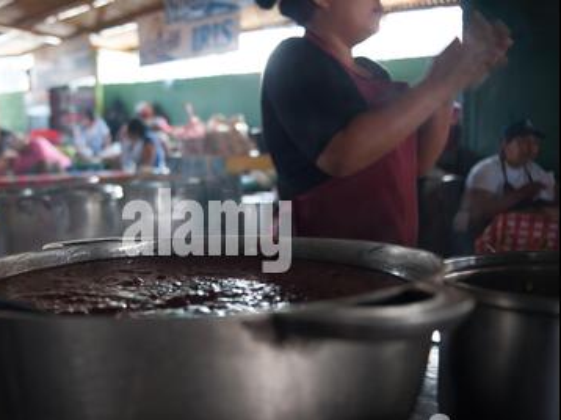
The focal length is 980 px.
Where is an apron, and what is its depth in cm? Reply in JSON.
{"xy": [367, 188], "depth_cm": 231.5}
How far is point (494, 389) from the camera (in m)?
1.58
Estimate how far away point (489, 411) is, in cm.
159.2
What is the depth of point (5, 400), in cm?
152.7
